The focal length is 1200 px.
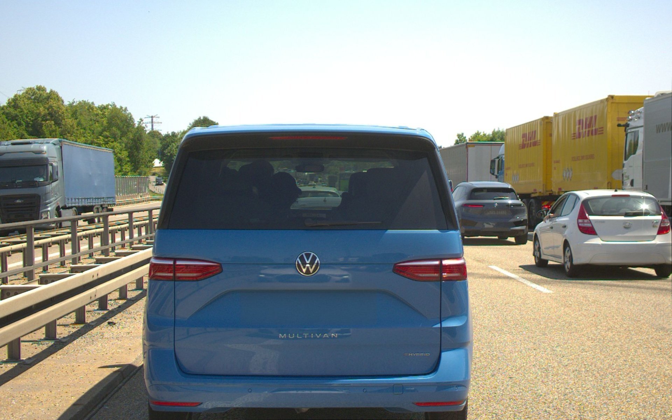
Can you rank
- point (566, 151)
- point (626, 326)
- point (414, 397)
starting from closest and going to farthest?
1. point (414, 397)
2. point (626, 326)
3. point (566, 151)

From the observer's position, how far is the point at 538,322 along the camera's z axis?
1358 cm

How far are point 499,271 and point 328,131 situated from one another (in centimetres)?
1510

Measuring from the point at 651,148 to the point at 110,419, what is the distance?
23.3 metres

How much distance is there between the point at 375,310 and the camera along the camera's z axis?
21.0ft

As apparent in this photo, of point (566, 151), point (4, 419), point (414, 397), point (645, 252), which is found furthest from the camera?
point (566, 151)

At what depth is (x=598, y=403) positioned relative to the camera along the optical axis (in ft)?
27.8

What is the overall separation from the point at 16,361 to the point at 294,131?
3997 mm

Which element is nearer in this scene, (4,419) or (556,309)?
(4,419)

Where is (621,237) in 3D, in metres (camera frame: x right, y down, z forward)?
(4.65, 0.50, 19.43)

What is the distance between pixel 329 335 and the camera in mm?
6325

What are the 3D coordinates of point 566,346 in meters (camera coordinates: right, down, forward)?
(2.23, 1.34, 11.49)

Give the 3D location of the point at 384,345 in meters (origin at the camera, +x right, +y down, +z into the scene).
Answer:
(0.27, 0.73, 6.34)

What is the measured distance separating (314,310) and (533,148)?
1577 inches

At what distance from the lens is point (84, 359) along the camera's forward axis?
32.7 ft

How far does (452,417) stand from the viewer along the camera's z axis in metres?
6.38

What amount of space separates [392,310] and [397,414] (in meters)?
0.55

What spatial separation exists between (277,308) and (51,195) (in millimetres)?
45076

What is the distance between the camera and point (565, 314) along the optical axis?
14.4m

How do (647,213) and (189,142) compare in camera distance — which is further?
(647,213)

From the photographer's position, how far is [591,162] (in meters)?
36.2

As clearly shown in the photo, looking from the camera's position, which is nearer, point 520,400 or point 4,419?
point 4,419

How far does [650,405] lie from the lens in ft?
27.8
